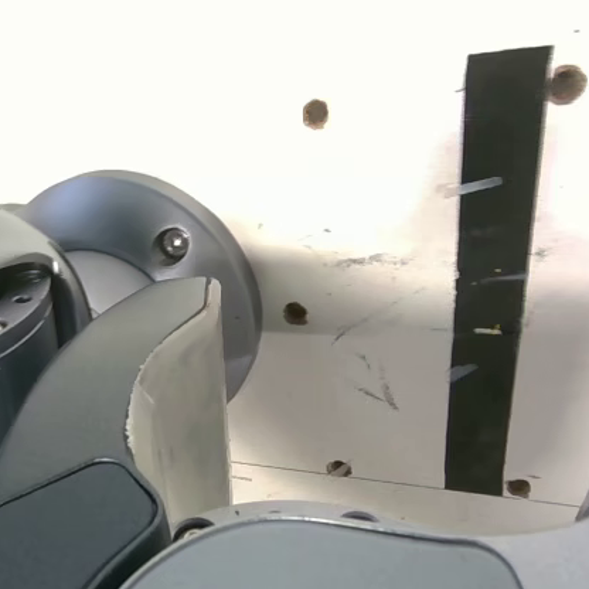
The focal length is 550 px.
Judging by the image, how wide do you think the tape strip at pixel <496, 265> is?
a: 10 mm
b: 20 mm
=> b
